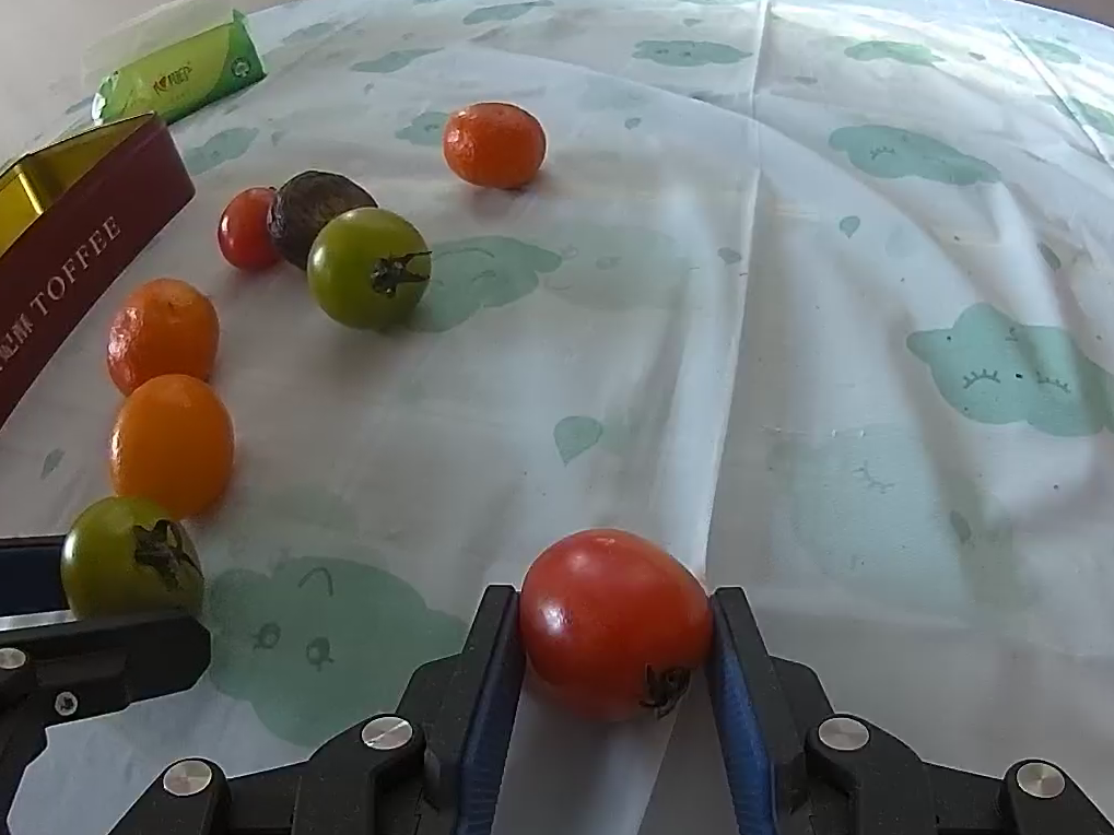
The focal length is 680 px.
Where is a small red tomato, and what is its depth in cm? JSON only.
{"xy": [610, 615], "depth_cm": 10.2}
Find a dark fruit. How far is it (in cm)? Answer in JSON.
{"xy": [313, 196], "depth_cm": 20.6}
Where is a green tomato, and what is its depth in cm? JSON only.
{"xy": [367, 270], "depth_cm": 17.4}
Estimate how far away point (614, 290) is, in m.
0.196
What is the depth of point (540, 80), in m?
0.311
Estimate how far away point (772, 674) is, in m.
0.093
